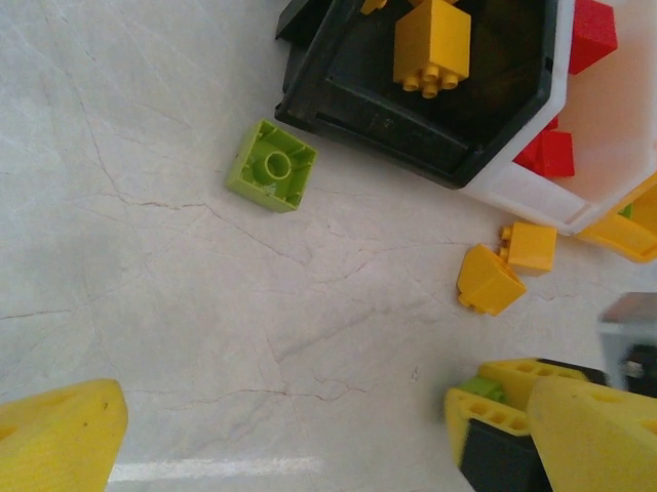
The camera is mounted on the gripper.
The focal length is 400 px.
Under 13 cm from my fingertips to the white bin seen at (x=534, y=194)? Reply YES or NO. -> NO
